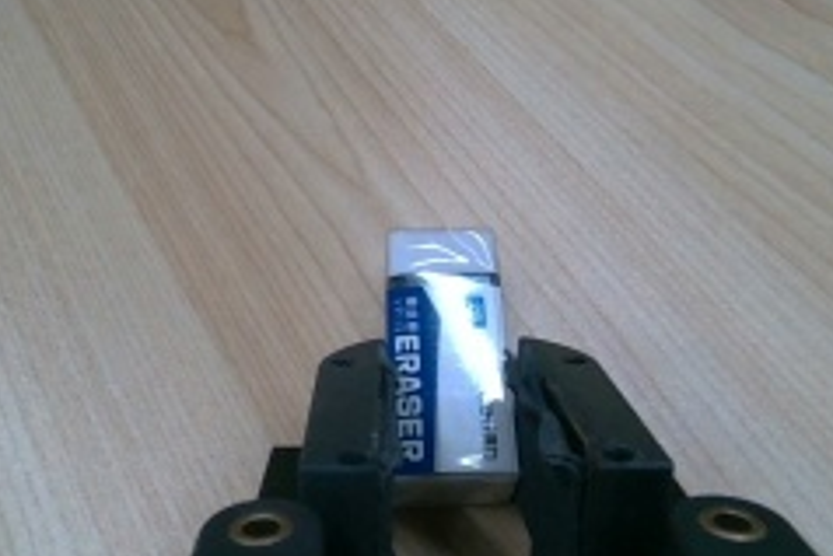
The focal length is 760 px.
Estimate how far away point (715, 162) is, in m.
0.143
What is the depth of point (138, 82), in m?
0.161
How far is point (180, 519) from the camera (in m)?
0.110
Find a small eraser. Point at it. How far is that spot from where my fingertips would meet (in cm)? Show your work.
Where the fingertips would meet: pixel (451, 393), depth ≈ 11.2 cm
Small eraser: pixel (446, 379), depth ≈ 8.9 cm
Ahead = object depth - fingertip depth = 8.9 - 11.2 = -2.3 cm
Right of the fingertips ≈ -0.2 cm
Down from the fingertips ≈ -0.3 cm
Distance = √(ahead² + right² + down²) = √((-2.3)² + (-0.2)² + (-0.3)²) = 2.3 cm
